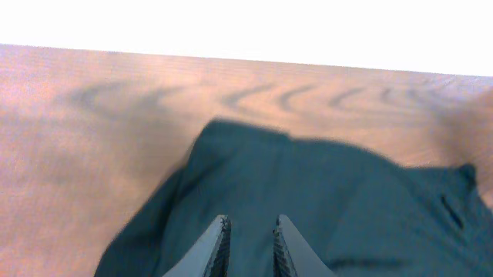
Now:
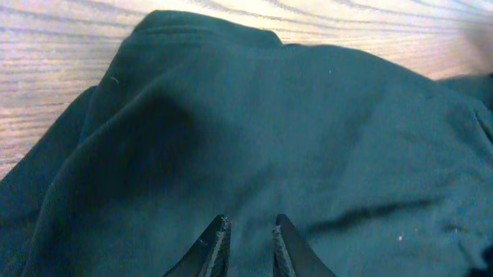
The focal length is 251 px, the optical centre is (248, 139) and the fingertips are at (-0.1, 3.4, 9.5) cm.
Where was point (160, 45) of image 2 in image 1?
[219, 140]
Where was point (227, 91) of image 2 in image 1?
[258, 170]
